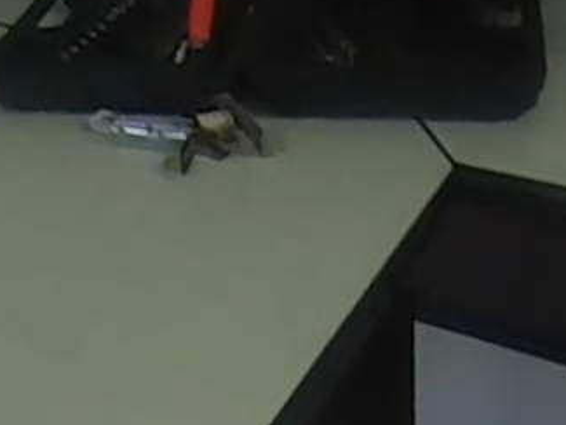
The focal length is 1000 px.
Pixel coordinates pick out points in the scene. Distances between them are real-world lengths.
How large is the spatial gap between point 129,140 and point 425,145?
0.17m

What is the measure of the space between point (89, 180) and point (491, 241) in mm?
226

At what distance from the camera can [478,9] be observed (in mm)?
597

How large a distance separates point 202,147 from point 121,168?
4.8 centimetres

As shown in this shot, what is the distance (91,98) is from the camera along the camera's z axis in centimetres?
60.1

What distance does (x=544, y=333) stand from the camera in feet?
1.97

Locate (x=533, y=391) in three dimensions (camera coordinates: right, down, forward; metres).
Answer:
(0.154, 0.110, 0.630)

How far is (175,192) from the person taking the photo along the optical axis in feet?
1.78

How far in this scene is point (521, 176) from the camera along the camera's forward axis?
514mm

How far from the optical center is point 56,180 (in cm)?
56.4

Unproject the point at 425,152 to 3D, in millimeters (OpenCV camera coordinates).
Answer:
(77, -33, 544)

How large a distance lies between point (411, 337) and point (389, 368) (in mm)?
28

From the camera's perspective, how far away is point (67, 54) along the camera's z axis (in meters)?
0.61

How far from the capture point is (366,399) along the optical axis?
682mm

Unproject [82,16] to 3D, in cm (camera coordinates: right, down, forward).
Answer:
(-14.9, -14.6, 72.8)

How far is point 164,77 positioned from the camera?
59.3 cm
